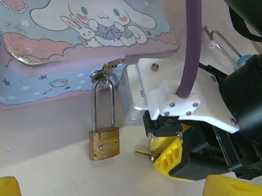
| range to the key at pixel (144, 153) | 0.262 m. |
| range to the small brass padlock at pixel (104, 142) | 0.224 m. |
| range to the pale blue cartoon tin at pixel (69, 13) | 0.191 m. |
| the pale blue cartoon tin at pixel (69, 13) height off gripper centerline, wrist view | 0.046 m up. |
